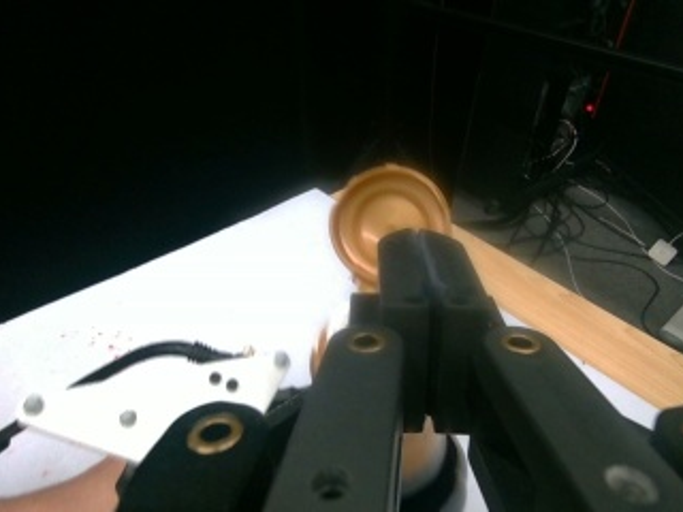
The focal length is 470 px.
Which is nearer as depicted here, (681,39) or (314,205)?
(314,205)

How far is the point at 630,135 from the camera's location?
5.598 feet

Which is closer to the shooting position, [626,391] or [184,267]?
[626,391]

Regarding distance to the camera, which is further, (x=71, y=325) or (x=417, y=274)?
(x=71, y=325)

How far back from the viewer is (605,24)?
61.48 inches

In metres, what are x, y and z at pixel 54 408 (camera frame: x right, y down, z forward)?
(-0.092, 0.049, 0.157)

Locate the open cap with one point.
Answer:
(387, 218)

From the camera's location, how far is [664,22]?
145.4 cm

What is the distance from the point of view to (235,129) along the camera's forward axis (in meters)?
1.04

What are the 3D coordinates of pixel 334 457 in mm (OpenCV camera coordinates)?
(-1, 22, 50)

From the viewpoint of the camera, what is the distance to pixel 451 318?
0.253 feet

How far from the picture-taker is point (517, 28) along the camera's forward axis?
1038mm

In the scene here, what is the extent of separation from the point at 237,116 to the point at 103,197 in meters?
0.32

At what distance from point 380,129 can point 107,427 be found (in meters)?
1.33

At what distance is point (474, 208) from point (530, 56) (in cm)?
56.1

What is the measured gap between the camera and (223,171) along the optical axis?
41.43 inches

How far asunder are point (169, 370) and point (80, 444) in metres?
0.04

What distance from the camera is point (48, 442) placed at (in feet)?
1.20
